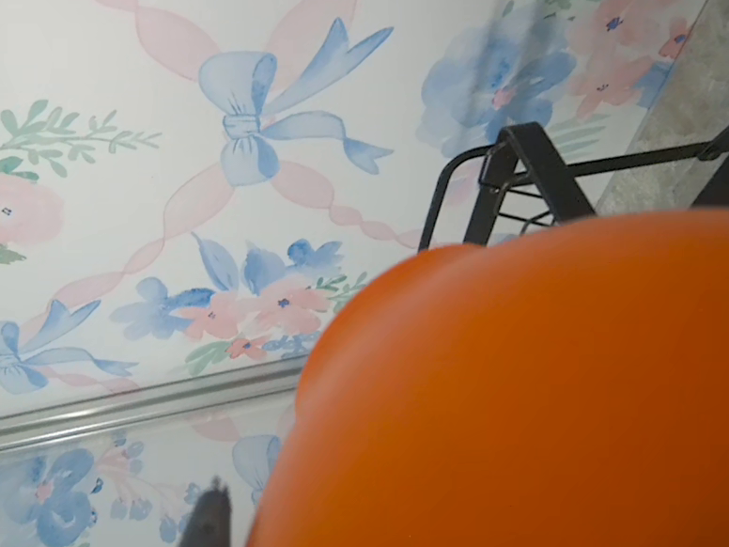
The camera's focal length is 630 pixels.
- What distance separates the surface at x=447, y=177 from the camera? Use centimeters. Just the number.
= 36.9
- What distance separates the surface at x=316, y=315 from the camera? Use centimeters. Just the number.
= 77.3
- What distance separates the surface at x=323, y=315 from the camera? Use centimeters. Just the number.
= 77.8
- What distance separates the surface at x=345, y=7 from the camera? Use centimeters. Just the number.
= 44.6
- What distance separates the surface at x=703, y=32 from the camera? Use centimeters. Just the number.
= 53.1
